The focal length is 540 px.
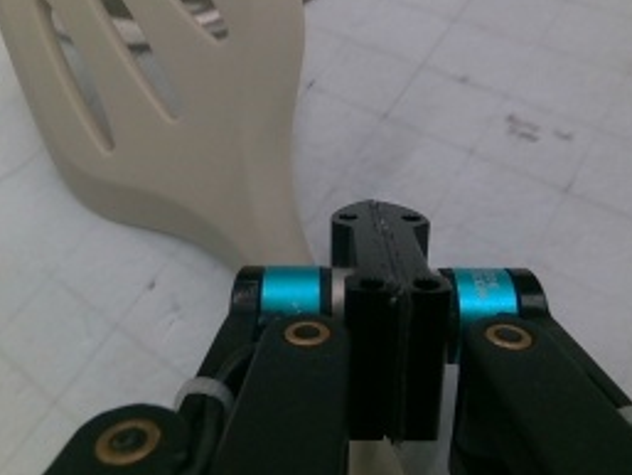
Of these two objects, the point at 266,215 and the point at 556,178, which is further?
the point at 556,178

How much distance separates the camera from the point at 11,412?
0.116m

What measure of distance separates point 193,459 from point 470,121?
4.16 inches

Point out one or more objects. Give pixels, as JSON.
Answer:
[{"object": "slotted blade", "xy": [170, 87]}]

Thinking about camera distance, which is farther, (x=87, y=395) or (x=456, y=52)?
(x=456, y=52)

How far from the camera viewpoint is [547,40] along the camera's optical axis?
5.51 inches

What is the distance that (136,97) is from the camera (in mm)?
111

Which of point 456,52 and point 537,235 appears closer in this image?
point 537,235

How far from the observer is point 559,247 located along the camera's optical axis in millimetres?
113

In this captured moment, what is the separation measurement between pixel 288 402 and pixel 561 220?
0.085 m

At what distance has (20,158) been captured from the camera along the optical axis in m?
0.151

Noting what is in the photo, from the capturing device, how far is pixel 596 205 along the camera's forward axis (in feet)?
0.381

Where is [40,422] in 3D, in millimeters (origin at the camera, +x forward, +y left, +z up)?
(114, 58, -39)

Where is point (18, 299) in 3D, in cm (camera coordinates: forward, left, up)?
(12.9, 7.1, -1.5)

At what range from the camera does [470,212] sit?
120mm

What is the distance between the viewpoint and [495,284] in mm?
78
